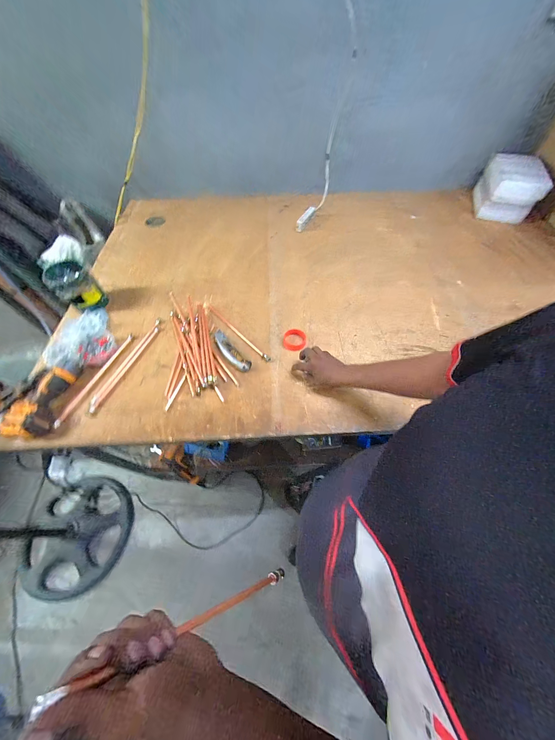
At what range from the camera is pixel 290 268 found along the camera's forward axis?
2.985 ft

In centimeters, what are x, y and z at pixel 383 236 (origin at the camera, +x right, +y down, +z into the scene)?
(45.0, -56.7, 103.4)

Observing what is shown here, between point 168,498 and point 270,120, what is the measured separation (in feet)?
5.766

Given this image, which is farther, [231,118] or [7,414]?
[231,118]

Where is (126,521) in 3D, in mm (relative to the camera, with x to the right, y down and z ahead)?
(-727, 726, 1167)

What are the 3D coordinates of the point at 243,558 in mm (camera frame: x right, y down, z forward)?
(-156, 855, 1103)

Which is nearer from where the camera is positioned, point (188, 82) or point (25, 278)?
point (188, 82)

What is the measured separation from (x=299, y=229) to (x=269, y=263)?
0.284 metres

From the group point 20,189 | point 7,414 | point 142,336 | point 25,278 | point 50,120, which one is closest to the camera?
point 7,414

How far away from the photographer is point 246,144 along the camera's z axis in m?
1.195

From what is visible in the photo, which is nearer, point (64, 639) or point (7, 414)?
point (7, 414)

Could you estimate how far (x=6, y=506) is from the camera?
1137 mm

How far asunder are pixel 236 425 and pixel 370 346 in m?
0.448

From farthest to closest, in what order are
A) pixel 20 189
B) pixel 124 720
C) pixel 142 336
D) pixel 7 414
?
pixel 20 189 > pixel 142 336 > pixel 7 414 > pixel 124 720

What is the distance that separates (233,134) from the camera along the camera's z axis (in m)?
1.133

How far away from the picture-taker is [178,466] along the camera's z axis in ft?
3.465

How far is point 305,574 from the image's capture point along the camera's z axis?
14.35 inches

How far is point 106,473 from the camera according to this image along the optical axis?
124.8 centimetres

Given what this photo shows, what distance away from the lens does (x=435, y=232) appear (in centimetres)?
105.6

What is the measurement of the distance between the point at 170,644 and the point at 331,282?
907mm

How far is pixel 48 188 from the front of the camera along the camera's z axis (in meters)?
1.057

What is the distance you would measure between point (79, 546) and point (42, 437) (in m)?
0.894

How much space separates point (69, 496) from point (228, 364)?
121.1 cm
